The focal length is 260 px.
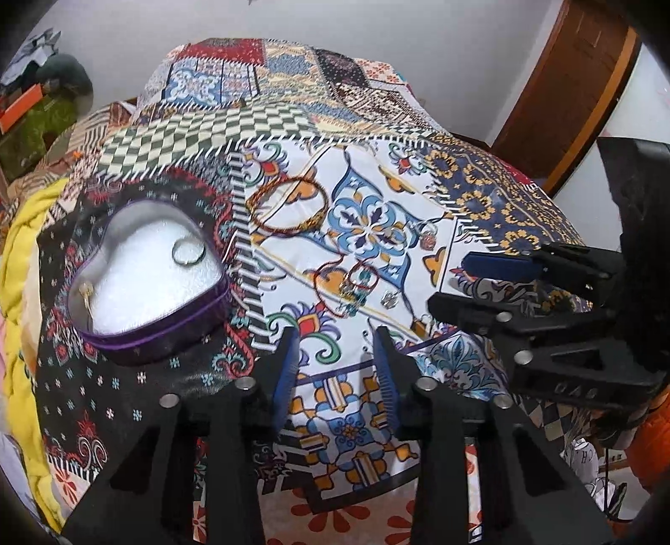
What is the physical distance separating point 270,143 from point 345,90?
49.0 centimetres

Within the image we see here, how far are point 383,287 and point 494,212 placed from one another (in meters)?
0.156

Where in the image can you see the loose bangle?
(289, 206)

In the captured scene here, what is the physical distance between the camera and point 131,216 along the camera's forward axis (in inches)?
5.28

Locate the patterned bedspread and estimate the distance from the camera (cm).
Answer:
(370, 225), 21.6 cm

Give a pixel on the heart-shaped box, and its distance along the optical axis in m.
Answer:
(145,276), 0.122 m

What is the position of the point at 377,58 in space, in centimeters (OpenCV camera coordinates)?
(25.1, -128.5, 115.4)

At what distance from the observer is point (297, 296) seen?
164 millimetres

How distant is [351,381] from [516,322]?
0.093m

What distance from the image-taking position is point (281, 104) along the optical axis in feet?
0.899

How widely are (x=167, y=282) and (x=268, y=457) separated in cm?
10.7

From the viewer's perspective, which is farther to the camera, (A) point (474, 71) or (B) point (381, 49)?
(A) point (474, 71)

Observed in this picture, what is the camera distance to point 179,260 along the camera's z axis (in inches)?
5.19

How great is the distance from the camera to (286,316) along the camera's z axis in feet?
0.507

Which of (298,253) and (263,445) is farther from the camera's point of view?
(298,253)

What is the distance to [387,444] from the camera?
0.375ft

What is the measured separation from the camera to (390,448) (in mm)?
113

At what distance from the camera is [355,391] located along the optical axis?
13.5cm

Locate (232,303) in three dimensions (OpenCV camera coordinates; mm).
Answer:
(-63, 19, 152)

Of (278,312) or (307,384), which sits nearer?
(307,384)
